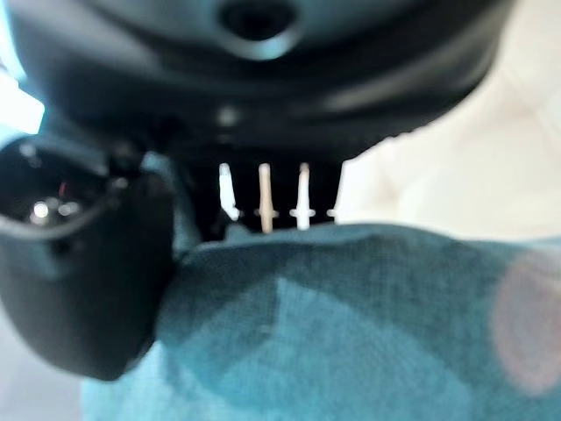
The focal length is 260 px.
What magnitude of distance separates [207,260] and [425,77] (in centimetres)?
6.6

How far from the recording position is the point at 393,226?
76 millimetres

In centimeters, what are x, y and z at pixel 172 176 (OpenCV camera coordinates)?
(-3.7, -1.5, 9.1)

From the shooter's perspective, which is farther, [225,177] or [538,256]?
[225,177]

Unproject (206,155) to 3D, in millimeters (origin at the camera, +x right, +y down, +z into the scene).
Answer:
(-19, -17, 69)

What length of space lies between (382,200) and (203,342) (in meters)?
0.477

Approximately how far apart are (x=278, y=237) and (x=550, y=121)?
1.345 feet

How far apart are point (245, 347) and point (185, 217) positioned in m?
0.052

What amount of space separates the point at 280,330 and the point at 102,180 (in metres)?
0.053

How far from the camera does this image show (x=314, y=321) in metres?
0.066

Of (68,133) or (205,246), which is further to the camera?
(205,246)

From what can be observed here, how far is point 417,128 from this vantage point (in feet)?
0.209

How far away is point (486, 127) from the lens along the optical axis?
369mm

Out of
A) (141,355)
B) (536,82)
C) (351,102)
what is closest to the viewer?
(351,102)

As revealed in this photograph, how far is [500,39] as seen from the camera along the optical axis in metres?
0.074

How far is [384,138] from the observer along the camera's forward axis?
0.067m

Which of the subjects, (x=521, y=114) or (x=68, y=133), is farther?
(x=521, y=114)

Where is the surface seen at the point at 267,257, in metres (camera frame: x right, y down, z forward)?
(-0.003, 0.011, 0.073)

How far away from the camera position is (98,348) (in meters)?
0.063

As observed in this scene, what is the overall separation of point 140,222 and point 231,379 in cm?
4.4

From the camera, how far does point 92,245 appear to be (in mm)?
55

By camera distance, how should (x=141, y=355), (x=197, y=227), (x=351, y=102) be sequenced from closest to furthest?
1. (x=351, y=102)
2. (x=141, y=355)
3. (x=197, y=227)

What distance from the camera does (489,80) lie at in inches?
14.91
